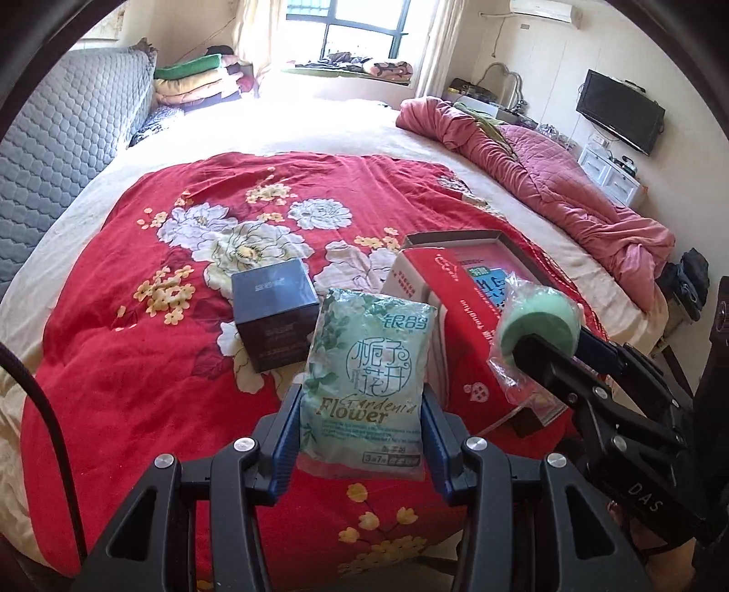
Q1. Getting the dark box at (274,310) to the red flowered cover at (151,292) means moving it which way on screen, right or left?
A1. left

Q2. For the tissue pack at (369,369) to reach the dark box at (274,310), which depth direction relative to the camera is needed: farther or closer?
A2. farther

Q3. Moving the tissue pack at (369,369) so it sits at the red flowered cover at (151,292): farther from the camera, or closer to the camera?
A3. farther

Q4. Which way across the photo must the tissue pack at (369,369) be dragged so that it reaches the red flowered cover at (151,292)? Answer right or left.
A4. left

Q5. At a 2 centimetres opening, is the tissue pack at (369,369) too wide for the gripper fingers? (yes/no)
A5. yes

